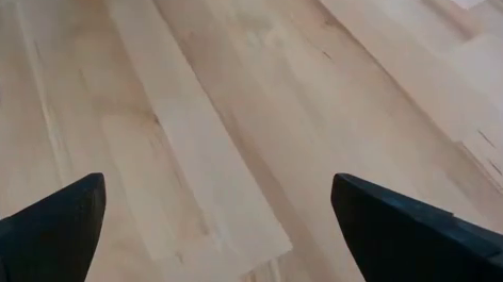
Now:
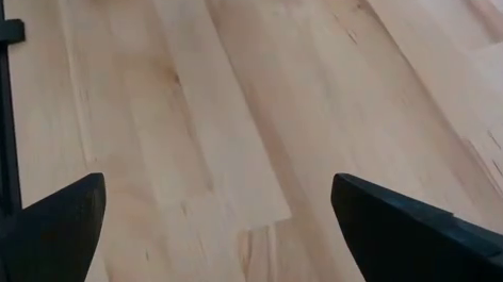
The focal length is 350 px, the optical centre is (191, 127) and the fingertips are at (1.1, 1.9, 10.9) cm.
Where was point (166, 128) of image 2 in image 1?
[151, 172]
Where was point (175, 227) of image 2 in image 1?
[173, 279]
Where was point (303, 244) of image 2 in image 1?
[310, 276]
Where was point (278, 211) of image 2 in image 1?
[279, 244]
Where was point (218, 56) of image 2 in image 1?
[196, 91]
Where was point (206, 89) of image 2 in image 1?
[187, 126]
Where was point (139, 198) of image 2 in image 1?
[130, 253]
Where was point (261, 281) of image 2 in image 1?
out of view
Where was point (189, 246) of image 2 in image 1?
out of view
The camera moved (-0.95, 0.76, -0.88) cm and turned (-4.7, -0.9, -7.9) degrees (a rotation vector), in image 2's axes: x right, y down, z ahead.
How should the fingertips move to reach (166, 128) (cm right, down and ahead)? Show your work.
In image 1: (151, 172)
Lens distortion: small
With the camera's turn undone = (151, 172) rotated by (4.7, 0.9, 7.9) degrees = (153, 138)
Disparity in x = 153 - 166 = -13 px
Pixels from centre = 153 - 191 = -38 px
Depth = (focal length * move right - pixels from centre * move ahead) / disparity = (350 * (-0.95) - (-38) * (-0.88)) / (-13) = (-332.5 - 33.44) / (-13) = -365.94 / (-13) = 28.1 cm
Right of the camera = (x - centre x) * depth / focal length = (166 - 191) * 28.1 / 350 = -2.0 cm
Down from the camera = (y - centre y) * depth / focal length = (128 - 127) * 28.1 / 350 = 0.1 cm
Offset = (right, down, depth) - fingertips = (-2.0, 0.1, 28.1) - (1.1, 1.9, 10.9) = (-3.1, -1.8, 17.2) cm
Is that point where the fingertips would close? no
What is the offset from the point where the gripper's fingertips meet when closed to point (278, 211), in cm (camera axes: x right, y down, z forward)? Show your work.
In image 1: (279, 244)
Lens distortion: small, but the shift is too small to rely on once the turn is undone
Depth by eye: about 24.7 cm
Right of the camera = (x - centre x) * depth / focal length = (278 - 191) * 24.7 / 350 = 6.1 cm
Down from the camera = (y - centre y) * depth / focal length = (211 - 127) * 24.7 / 350 = 5.9 cm
Offset = (right, down, depth) - fingertips = (6.1, 5.9, 24.7) - (1.1, 1.9, 10.9) = (5.0, 4.0, 13.8) cm
Is that point where the fingertips would close? no
